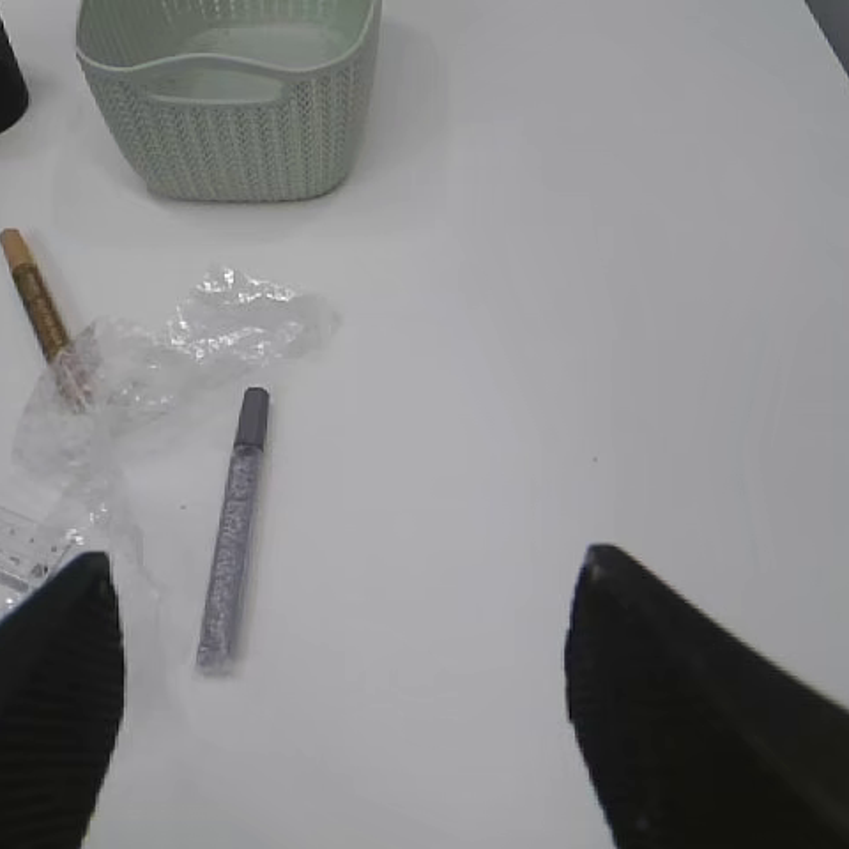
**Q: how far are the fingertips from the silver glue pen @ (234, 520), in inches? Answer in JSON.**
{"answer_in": 9.6}

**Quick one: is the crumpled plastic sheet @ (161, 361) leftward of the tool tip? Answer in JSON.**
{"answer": true}

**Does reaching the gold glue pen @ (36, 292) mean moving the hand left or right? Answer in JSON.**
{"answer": "left"}

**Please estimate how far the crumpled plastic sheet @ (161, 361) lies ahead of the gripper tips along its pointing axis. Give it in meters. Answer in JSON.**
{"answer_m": 0.298}

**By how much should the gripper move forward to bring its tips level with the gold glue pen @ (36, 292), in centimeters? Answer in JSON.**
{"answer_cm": 32.6}

